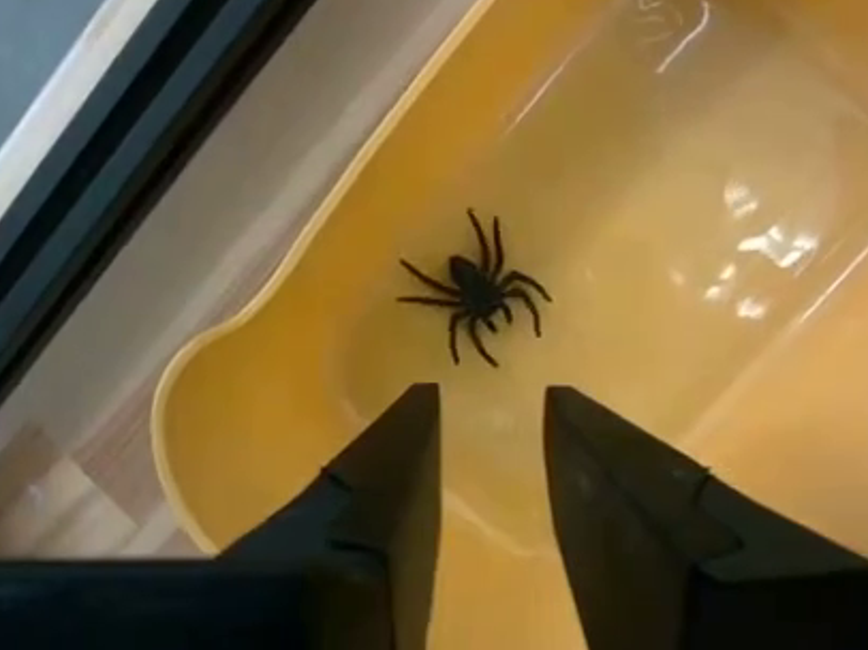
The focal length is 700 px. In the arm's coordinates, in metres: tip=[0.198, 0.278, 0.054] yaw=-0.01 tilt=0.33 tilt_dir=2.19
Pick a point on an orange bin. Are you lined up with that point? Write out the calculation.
Orange bin: at (770, 137)
Spot straight below the gripper: (520, 358)
Offset right in the picture ≈ 0.053 m
Offset up in the picture ≈ 0.050 m
Picture right, in the arm's axes = (cos(yaw), sin(yaw)) = (cos(-0.01), sin(-0.01)) = (1.000, -0.010)
Picture up, in the arm's axes = (-sin(yaw), cos(yaw)) = (0.010, 1.000)
Move = offset right × picture right + offset up × picture up = 0.053 × (1.000, -0.010) + 0.050 × (0.010, 1.000) = (0.053, 0.049) m
Target = tip + move = (0.198, 0.278) + (0.053, 0.049) = (0.251, 0.327) m
Length of the move = √(0.053² + 0.049²) = 0.072 m
Lined up (within 0.02 m)? 0.072 ≥ 0.02, so no
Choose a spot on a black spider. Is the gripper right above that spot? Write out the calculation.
Black spider: at (479, 291)
Spot straight below the gripper: (520, 358)
Offset right in the picture ≈ -0.009 m
Offset up in the picture ≈ 0.016 m
Picture right, in the arm's axes = (cos(yaw), sin(yaw)) = (cos(-0.01), sin(-0.01)) = (1.000, -0.010)
Picture up, in the arm's axes = (-sin(yaw), cos(yaw)) = (0.010, 1.000)
Move = offset right × picture right + offset up × picture up = -0.009 × (1.000, -0.010) + 0.016 × (0.010, 1.000) = (-0.009, 0.016) m
Target = tip + move = (0.198, 0.278) + (-0.009, 0.016) = (0.189, 0.294) m
Length of the move = √((-0.009)² + 0.016²) = 0.018 m
Lined up (within 0.02 m)? 0.018 < 0.02, so yes
